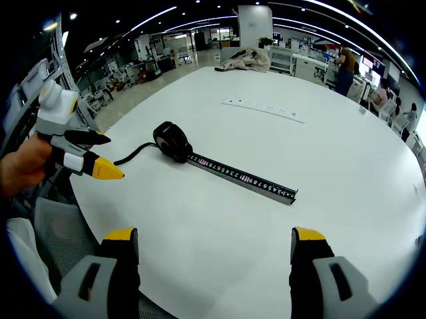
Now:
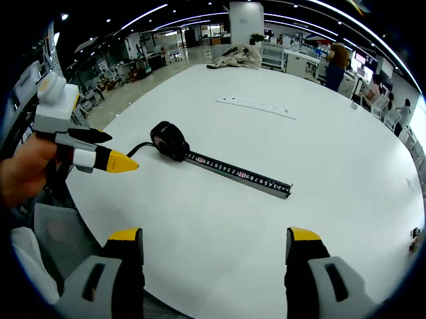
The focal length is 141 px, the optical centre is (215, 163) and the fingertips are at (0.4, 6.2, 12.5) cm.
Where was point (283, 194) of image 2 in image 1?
[288, 200]
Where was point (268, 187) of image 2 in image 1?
[272, 192]
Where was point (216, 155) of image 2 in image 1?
[219, 158]
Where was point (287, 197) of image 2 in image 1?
[291, 203]
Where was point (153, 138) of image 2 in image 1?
[156, 138]
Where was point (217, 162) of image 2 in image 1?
[220, 165]
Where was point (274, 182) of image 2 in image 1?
[279, 187]
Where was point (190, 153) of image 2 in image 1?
[193, 154]
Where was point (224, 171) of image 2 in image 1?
[227, 174]
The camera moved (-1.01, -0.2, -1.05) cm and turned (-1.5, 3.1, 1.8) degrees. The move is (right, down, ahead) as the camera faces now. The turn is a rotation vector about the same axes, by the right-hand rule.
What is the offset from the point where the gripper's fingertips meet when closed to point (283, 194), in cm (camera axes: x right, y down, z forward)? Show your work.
Match in image 1: (288, 200)
Lens distortion: too large to triangulate
Estimated depth ~ 24.6 cm
Right of the camera ~ 13.2 cm
Down from the camera ~ 5.9 cm
Offset = (right, down, depth) - fingertips = (13.2, 5.9, 24.6) - (0.4, 6.2, 12.5) = (12.8, -0.3, 12.1) cm
Would closing now pinch that exact spot? no
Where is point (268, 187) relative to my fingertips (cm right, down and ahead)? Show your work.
Match in image 1: (272, 192)
Lens distortion: small
Corrected for the turn = (272, 192) rotated by (1.5, -3.1, -1.8) degrees = (264, 186)
Disparity in x = 264 - 268 = -4 px, too small to triangulate
Estimated depth ~ 25.7 cm
Right of the camera ~ 10.3 cm
Down from the camera ~ 4.5 cm
Offset = (right, down, depth) - fingertips = (10.3, 4.5, 25.7) - (0.4, 6.2, 12.5) = (9.9, -1.7, 13.2) cm
Would closing now pinch that exact spot? no
